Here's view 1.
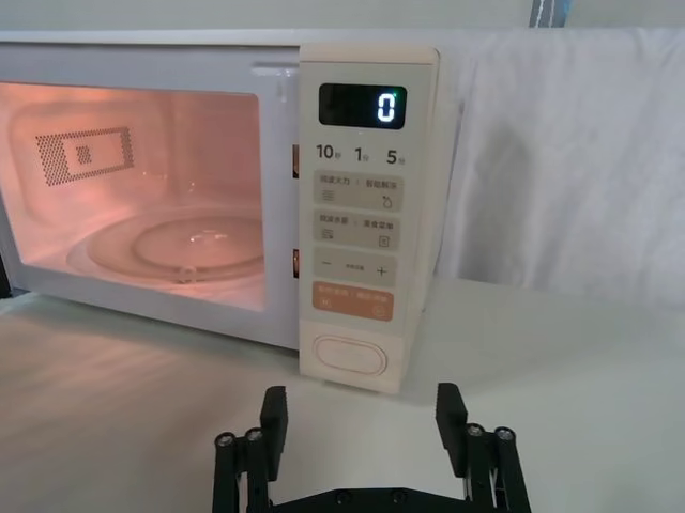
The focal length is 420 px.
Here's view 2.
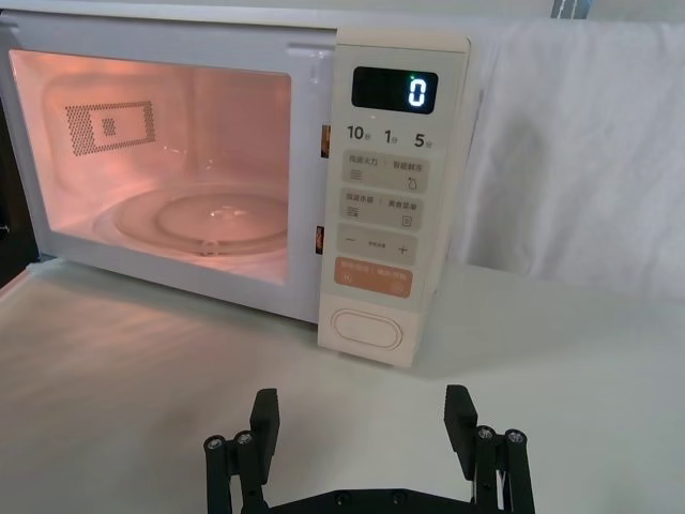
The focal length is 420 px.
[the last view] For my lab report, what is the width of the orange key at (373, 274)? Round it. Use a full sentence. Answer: The width across the orange key at (373, 274) works out to 2 cm.
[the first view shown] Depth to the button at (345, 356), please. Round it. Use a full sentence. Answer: From the lens, the button at (345, 356) is about 32 cm away.
